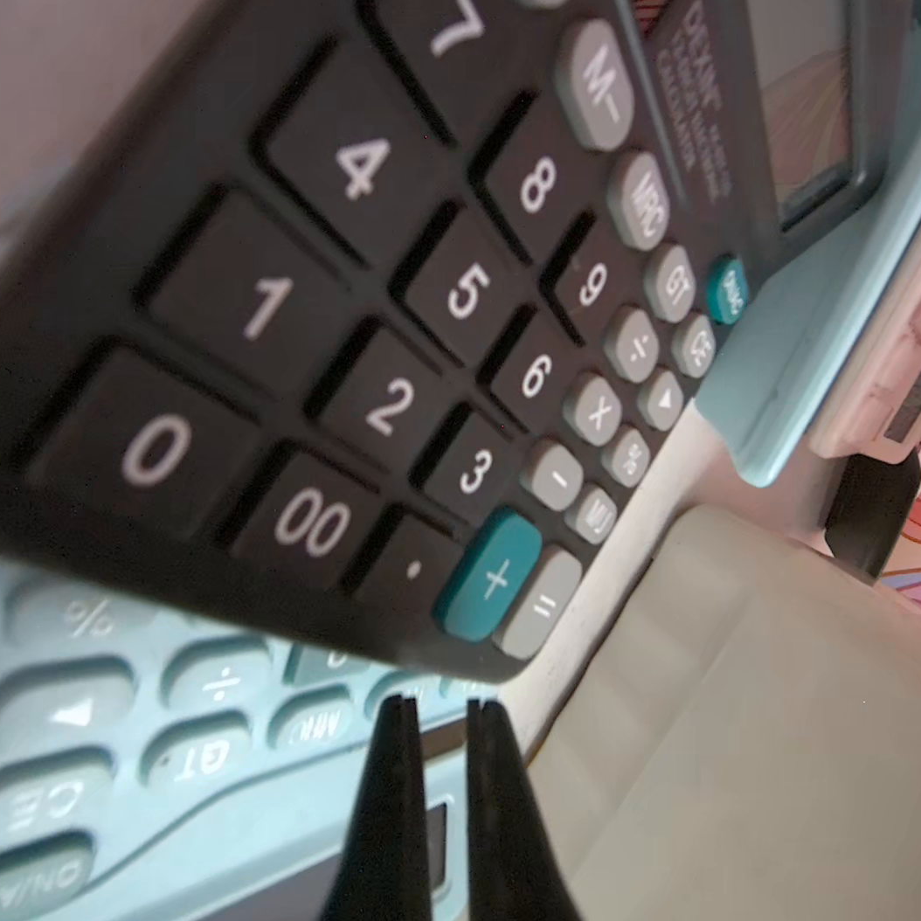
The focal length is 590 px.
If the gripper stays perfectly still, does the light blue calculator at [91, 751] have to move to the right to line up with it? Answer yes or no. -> Yes.
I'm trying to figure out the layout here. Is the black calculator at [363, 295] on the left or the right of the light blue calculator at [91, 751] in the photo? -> right
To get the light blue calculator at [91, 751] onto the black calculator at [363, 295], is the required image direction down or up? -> up
